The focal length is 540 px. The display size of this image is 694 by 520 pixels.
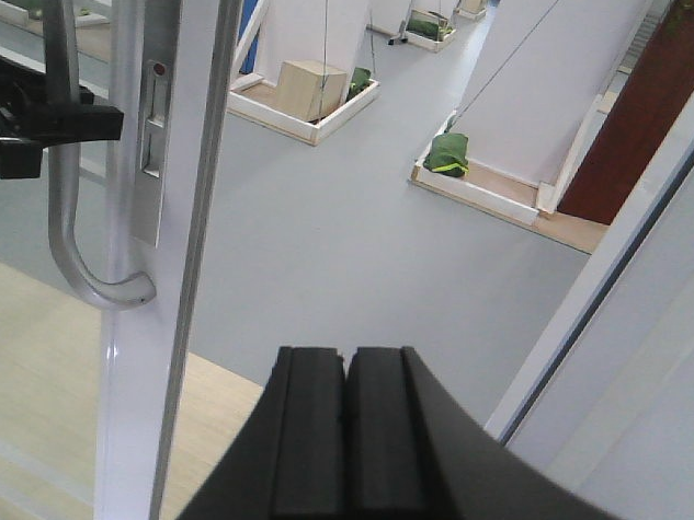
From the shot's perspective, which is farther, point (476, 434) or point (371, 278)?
point (371, 278)

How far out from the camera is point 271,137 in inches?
100.06

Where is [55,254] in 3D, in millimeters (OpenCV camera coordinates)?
(-262, -5, 484)

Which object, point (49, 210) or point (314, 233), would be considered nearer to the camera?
point (49, 210)

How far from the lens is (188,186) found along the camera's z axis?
1.264 ft

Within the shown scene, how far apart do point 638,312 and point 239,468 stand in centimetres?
28.9

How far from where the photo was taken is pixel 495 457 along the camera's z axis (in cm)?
7.8

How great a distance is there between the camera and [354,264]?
1894 mm

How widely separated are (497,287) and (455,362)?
1.634 feet

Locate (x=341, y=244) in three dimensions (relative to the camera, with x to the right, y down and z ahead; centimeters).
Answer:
(-2.4, -5.7, 196.9)

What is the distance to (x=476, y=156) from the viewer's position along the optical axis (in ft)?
9.387

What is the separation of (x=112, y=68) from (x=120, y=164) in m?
0.067

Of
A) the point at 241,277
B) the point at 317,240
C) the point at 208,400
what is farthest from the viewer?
the point at 317,240

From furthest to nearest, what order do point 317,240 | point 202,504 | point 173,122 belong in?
point 317,240, point 173,122, point 202,504

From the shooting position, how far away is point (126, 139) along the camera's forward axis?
37.8 centimetres

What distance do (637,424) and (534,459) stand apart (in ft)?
0.235

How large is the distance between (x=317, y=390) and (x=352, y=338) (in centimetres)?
151.2

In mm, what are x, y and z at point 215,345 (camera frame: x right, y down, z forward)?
(-348, 225, 1428)

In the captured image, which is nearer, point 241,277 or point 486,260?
point 241,277

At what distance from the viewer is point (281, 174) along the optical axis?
227.5 centimetres

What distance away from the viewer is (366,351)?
10.9 centimetres

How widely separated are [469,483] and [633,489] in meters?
0.369

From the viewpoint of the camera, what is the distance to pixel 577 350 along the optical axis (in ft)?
1.075
